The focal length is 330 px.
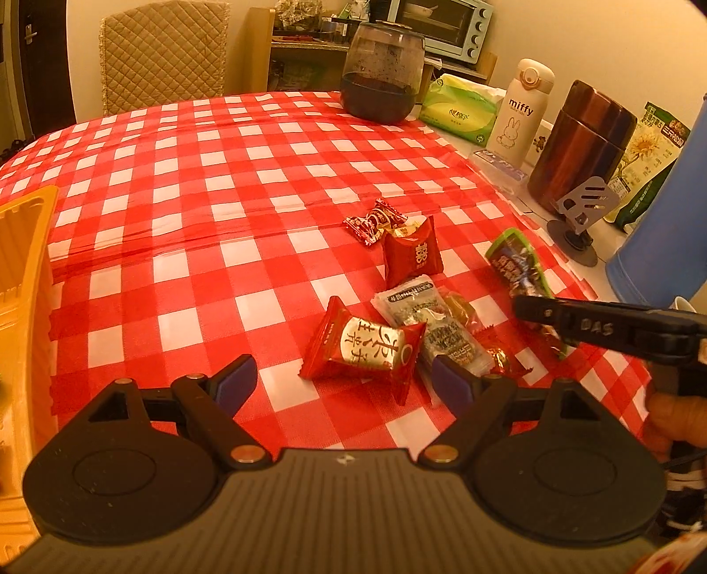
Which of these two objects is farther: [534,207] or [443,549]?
[534,207]

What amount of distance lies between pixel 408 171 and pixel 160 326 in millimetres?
324

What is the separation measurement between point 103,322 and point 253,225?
0.15 meters

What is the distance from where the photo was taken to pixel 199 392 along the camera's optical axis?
0.09 m

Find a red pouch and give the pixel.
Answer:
(410, 256)

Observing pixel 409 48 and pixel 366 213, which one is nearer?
pixel 366 213

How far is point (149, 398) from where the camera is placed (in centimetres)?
8.3

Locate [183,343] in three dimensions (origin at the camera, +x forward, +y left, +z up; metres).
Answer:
(0.187, 0.100, -0.041)

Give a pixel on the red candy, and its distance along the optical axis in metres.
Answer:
(363,350), 0.176 metres

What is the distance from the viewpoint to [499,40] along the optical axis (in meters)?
0.97

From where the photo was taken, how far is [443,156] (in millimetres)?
428

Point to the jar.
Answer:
(382, 73)

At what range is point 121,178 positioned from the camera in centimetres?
29.1

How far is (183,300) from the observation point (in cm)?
20.8

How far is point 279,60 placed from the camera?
1092 millimetres

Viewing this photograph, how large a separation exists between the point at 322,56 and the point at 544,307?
1.37 meters

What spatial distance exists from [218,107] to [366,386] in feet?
1.59

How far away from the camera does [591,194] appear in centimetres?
31.5

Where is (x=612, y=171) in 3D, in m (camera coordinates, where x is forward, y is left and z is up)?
(0.336, -0.385, 0.153)

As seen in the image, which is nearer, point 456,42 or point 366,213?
point 366,213
